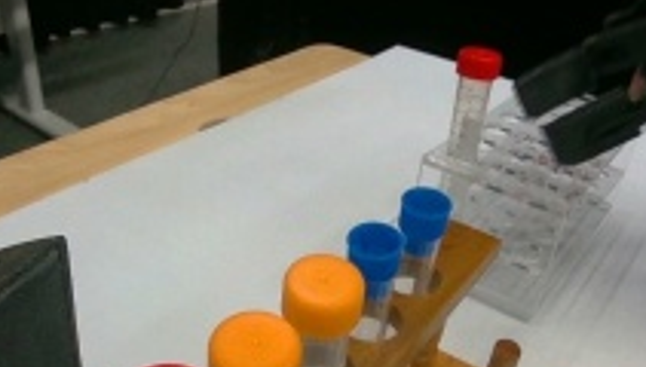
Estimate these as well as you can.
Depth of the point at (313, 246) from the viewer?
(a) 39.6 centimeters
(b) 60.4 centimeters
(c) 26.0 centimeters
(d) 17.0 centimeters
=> a
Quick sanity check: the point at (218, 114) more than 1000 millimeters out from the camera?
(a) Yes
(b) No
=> b
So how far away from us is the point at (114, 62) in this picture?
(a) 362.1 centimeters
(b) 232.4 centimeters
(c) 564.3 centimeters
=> b
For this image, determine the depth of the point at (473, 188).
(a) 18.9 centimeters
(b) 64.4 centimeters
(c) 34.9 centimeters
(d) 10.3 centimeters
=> c
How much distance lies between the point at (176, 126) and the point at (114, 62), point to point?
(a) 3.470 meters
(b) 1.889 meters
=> b
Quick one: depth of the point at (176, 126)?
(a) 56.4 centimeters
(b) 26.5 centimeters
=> a
